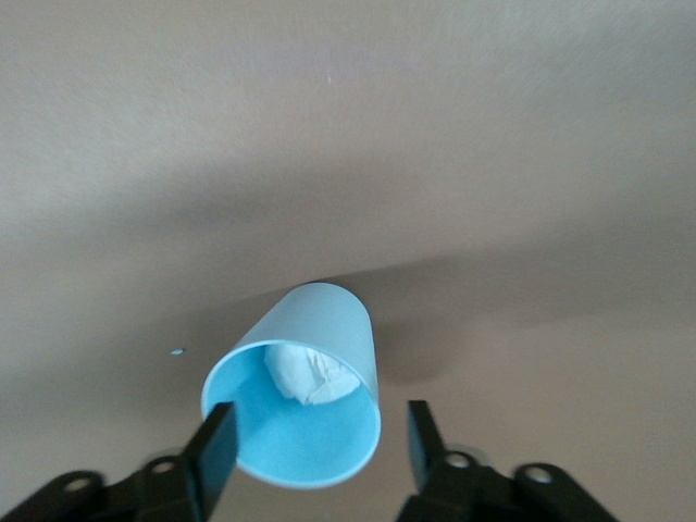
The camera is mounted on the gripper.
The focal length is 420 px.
Is the brighter blue cup less than 66 mm from the gripper's fingertips?
Yes.
